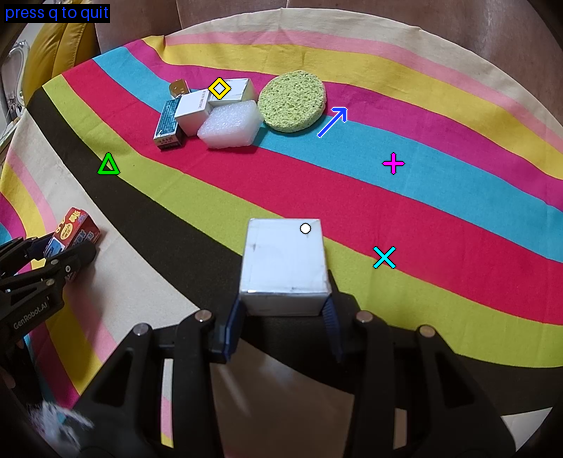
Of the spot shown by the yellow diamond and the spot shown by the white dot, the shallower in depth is the spot shown by the white dot.
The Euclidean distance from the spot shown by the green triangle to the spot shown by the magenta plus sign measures 339 mm.
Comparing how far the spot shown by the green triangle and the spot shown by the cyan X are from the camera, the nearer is the spot shown by the cyan X.
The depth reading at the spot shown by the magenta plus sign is 177 mm.
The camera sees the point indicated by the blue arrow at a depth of 207 mm.
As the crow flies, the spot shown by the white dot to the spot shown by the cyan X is 66 mm.
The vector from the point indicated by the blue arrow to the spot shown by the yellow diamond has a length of 145 mm.
